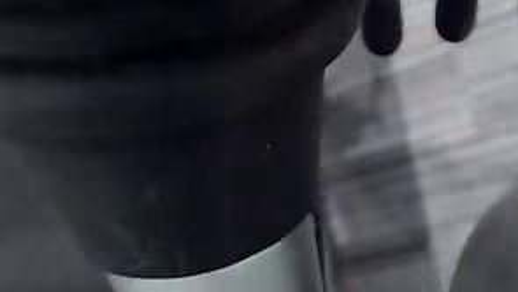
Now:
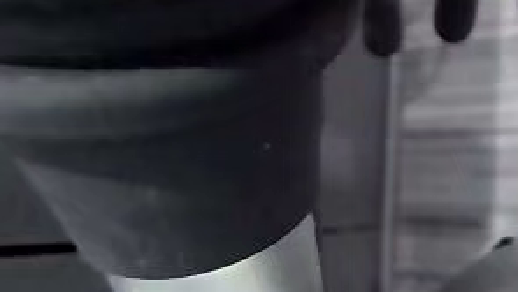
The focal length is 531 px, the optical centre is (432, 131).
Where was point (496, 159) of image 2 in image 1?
[420, 182]
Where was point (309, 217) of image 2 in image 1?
on the gripper
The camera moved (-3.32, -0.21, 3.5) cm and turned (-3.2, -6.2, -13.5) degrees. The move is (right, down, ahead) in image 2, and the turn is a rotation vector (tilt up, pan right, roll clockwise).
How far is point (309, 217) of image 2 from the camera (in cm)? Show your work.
Same point in image 1: it moves with the camera, so can't triangulate
Estimated depth ≈ 6.8 cm
